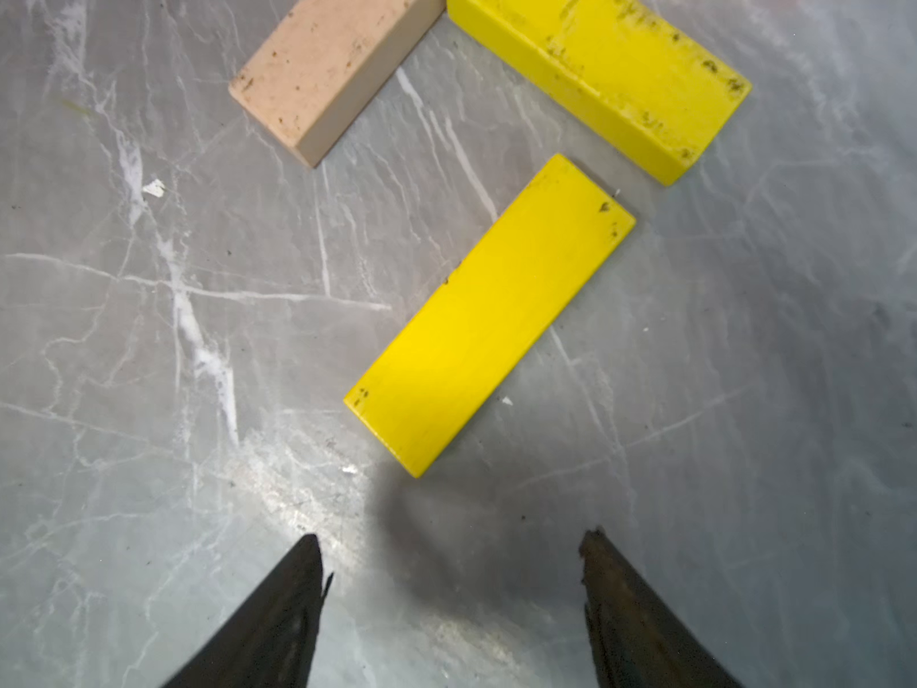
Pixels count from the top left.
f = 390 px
Q: Give the along-axis distance from the fingertip plane to the yellow wooden bar at 559,230. (in cm) A rough figure will do. Reply in plain English.
A: Moving straight along its axis, the tool tip reaches the level of the yellow wooden bar at 559,230 after 5 cm.
Q: Tell me the sideways distance I'd have to cover to line up with the yellow wooden bar at 559,230. (in cm) A rough figure will do. Reply in plain English.
A: To line the gripper up with the yellow wooden bar at 559,230, it needs to move 3 cm to the right.
